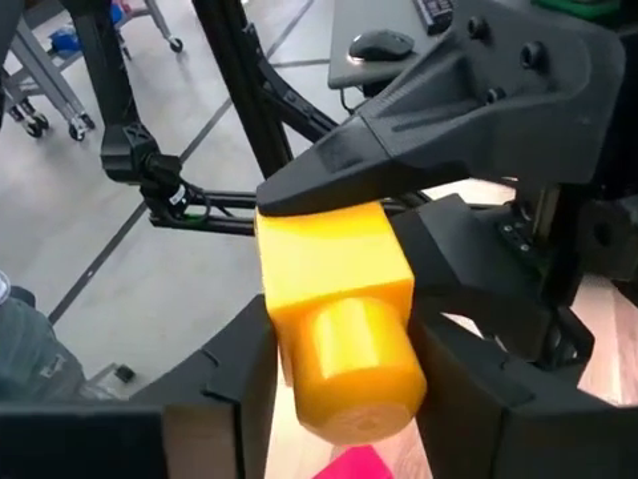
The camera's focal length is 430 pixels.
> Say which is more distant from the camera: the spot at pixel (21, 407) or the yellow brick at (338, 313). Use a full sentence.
Of the two, the spot at pixel (21, 407) and the yellow brick at (338, 313), the farther is the yellow brick at (338, 313).
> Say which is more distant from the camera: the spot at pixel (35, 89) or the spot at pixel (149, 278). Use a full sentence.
Of the two, the spot at pixel (35, 89) and the spot at pixel (149, 278), the farther is the spot at pixel (35, 89).
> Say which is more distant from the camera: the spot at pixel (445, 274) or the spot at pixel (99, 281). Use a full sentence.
Of the two, the spot at pixel (445, 274) and the spot at pixel (99, 281), the farther is the spot at pixel (99, 281).
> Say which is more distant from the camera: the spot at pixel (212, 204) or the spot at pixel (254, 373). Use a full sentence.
Of the two, the spot at pixel (212, 204) and the spot at pixel (254, 373), the farther is the spot at pixel (212, 204).
